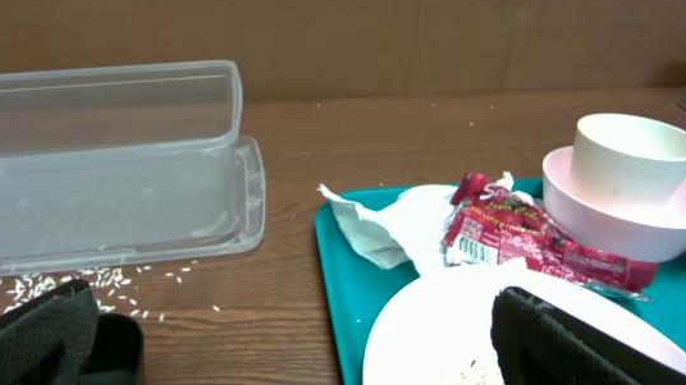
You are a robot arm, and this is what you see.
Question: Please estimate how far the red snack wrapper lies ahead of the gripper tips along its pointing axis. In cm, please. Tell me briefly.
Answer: 17.1 cm in the pointing direction.

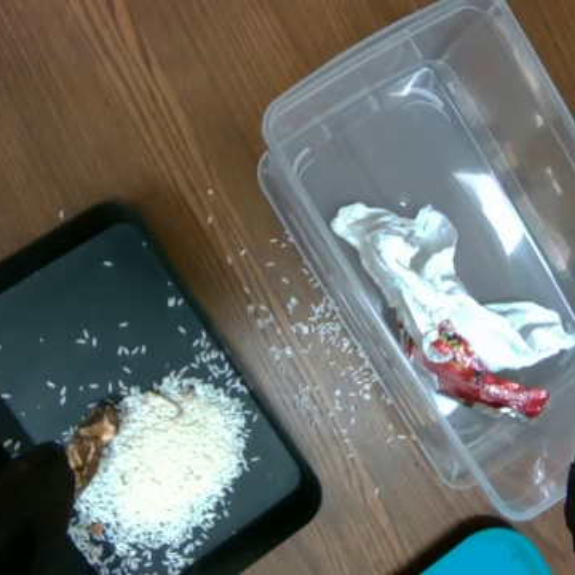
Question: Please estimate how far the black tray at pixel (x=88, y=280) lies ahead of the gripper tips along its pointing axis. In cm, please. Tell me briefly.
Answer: 27.5 cm in the pointing direction.

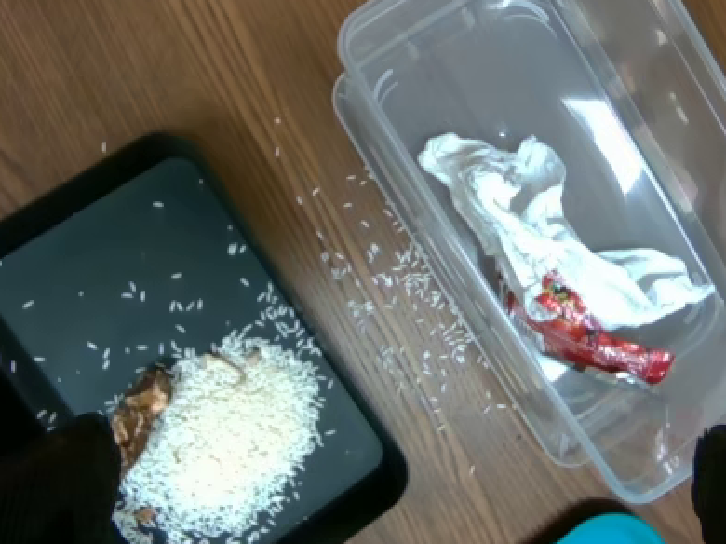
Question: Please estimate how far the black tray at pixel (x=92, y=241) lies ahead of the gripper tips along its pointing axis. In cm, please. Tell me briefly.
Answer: 26.6 cm in the pointing direction.

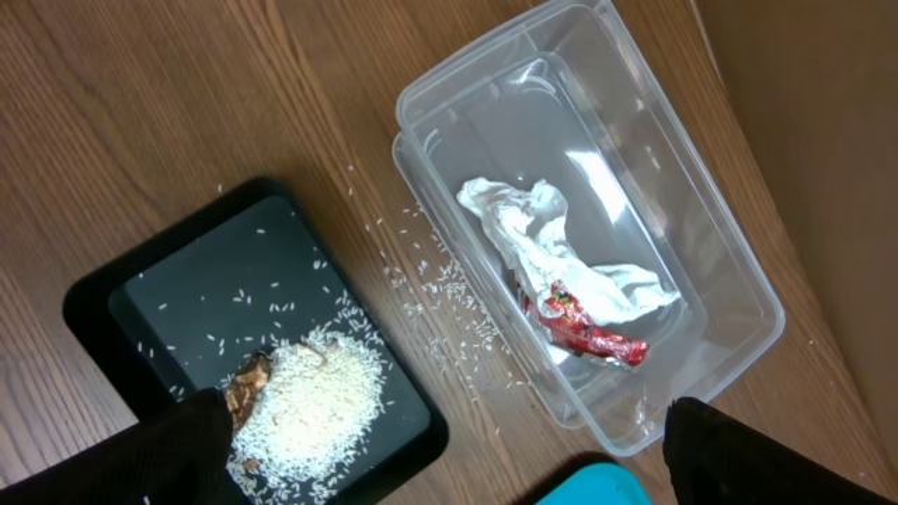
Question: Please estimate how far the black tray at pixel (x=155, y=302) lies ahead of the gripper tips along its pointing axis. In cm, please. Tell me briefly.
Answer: 24.3 cm in the pointing direction.

